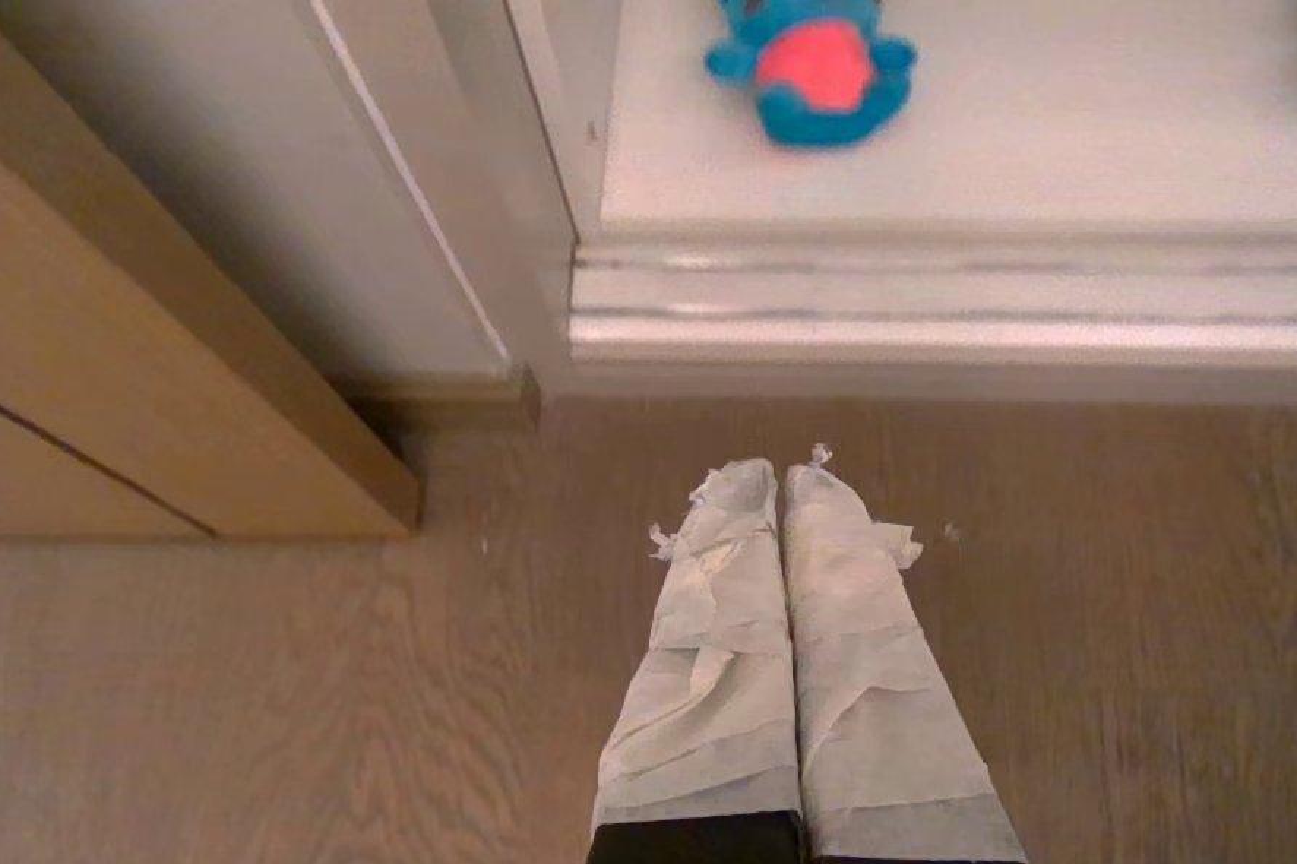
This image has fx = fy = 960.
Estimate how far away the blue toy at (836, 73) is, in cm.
69.7
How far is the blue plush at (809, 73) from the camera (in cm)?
69.7
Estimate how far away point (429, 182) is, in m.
0.52
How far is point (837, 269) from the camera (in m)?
0.70
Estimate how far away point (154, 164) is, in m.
0.49
